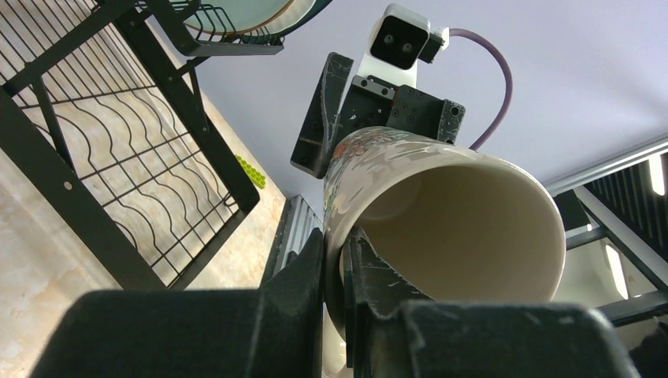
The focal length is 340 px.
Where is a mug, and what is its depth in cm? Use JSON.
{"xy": [455, 214], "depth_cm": 18.4}
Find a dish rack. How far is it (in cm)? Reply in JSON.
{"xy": [112, 141], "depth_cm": 46.6}
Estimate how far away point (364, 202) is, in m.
0.116
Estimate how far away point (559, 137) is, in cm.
82.5
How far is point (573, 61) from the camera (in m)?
0.734
